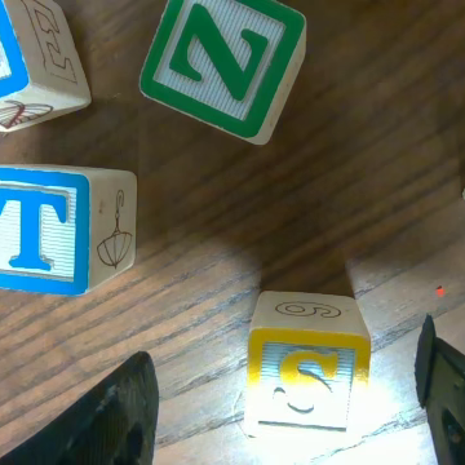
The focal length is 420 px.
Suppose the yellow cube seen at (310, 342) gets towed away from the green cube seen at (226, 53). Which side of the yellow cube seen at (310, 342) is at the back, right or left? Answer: Left.
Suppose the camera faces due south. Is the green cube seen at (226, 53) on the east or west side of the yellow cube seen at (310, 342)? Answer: East.
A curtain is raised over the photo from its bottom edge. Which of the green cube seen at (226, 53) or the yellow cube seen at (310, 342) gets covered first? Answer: The yellow cube.
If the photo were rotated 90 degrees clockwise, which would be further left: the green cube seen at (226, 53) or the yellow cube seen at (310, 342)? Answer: The yellow cube.
